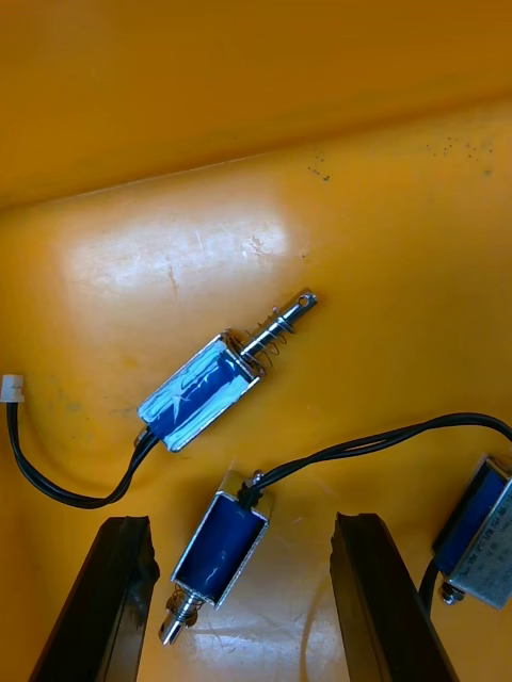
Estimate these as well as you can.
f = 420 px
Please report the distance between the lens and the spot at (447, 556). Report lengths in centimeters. ~10.1 cm.
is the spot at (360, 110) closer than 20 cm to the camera Yes.
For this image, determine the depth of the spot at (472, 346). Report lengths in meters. ~0.105 m.
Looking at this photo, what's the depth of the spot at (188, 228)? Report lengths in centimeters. ~11.3 cm.
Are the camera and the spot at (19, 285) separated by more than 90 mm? Yes.
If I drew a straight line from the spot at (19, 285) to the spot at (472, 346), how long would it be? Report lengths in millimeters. ~126 mm.
